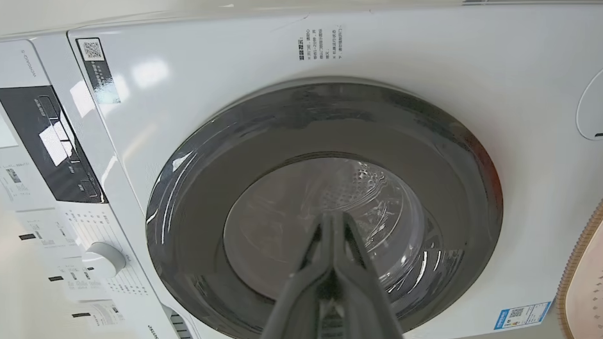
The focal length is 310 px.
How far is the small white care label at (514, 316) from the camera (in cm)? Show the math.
Real span ≈ 9.7 cm
Opposite edges: (496, 320), (547, 311)
Span in the image = √((547 - 496)² + (320 - 311)²) = 52 px
Distance from the camera = focal length · real span / span in the image = 310 · 9.7 / 52 = 57.8 cm
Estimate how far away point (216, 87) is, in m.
0.337
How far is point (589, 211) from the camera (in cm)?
45.2
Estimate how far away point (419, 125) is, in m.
0.330
